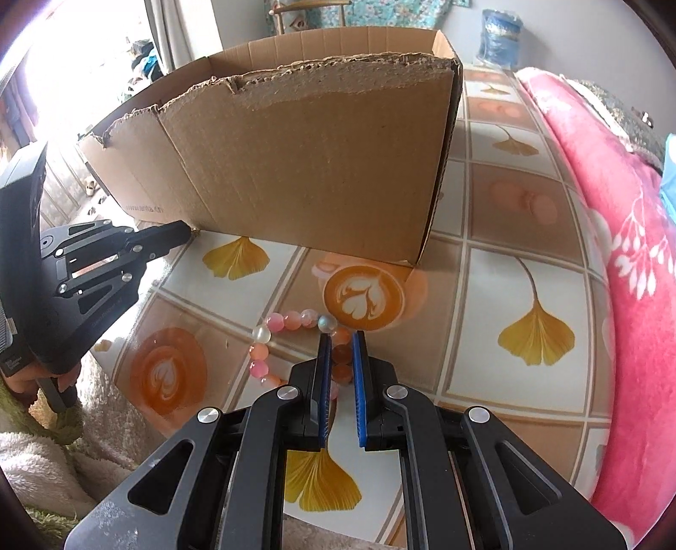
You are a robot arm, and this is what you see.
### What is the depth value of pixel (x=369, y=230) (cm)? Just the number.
13.0

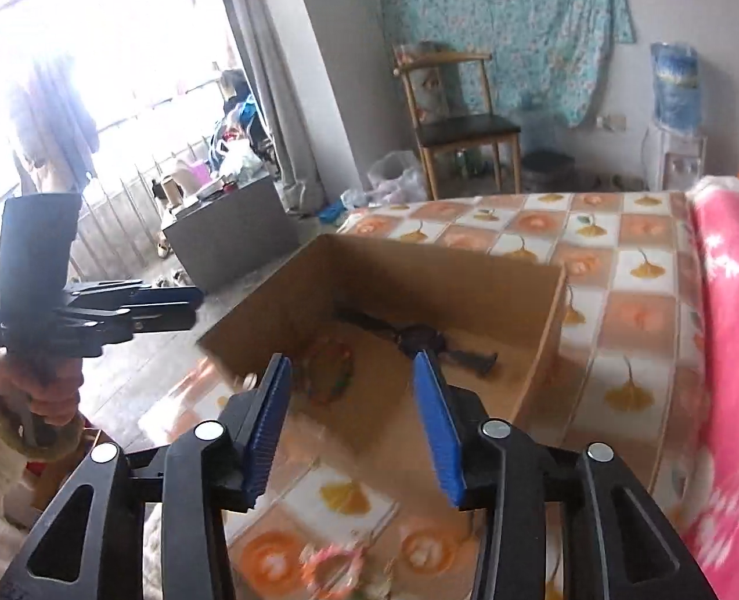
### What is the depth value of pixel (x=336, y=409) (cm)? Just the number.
35.8

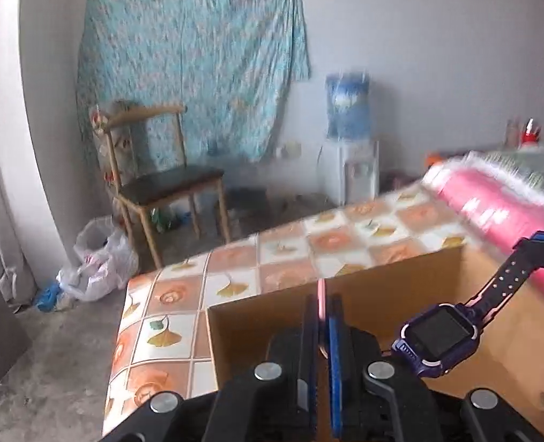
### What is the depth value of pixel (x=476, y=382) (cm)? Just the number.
27.8

